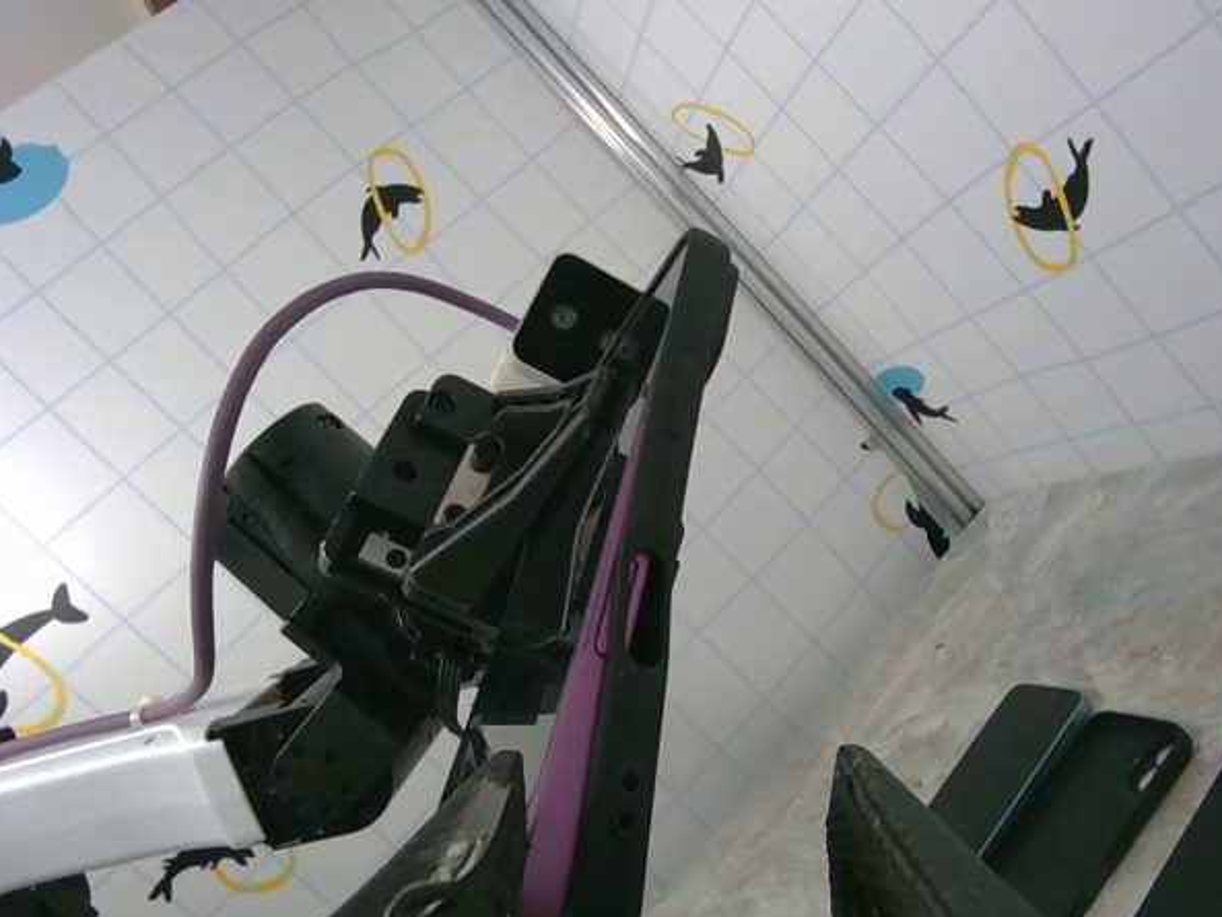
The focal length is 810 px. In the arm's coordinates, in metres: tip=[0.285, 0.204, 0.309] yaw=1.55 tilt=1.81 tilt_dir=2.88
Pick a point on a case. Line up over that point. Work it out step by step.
Case: pixel (608, 691)
Spot straight below the gripper: below the image
Offset right in the image ≈ -0.002 m
Offset up in the image ≈ 0.015 m
Image right, in the arm's axes = (cos(yaw), sin(yaw)) = (cos(1.55), sin(1.55)) = (0.021, 1.000)
Image up, in the arm's axes = (-sin(yaw), cos(yaw)) = (-1.000, 0.021)
Move = offset right * image right + offset up * image up = -0.002 * (0.021, 1.000) + 0.015 * (-1.000, 0.021) = (-0.015, -0.002) m
Target = tip + move = (0.285, 0.204) + (-0.015, -0.002) = (0.270, 0.202) m
Distance to move = sqrt((-0.015)^2 + (-0.002)^2) = 0.015 m
Lined up to begin with (within 0.02 m)? 0.015 < 0.02, so yes
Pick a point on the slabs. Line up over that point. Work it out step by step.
Slabs: pixel (1119, 794)
Spot straight below the gripper: below the image
Offset right in the image ≈ 0.060 m
Offset up in the image ≈ 0.325 m
Image right, in the arm's axes = (cos(yaw), sin(yaw)) = (cos(1.55), sin(1.55)) = (0.021, 1.000)
Image up, in the arm's axes = (-sin(yaw), cos(yaw)) = (-1.000, 0.021)
Move = offset right * image right + offset up * image up = 0.060 * (0.021, 1.000) + 0.325 * (-1.000, 0.021) = (-0.324, 0.067) m
Target = tip + move = (0.285, 0.204) + (-0.324, 0.067) = (-0.039, 0.271) m
Distance to move = sqrt((-0.324)^2 + 0.067^2) = 0.331 m
Lined up to begin with (within 0.02 m)? 0.331 >= 0.02, so no
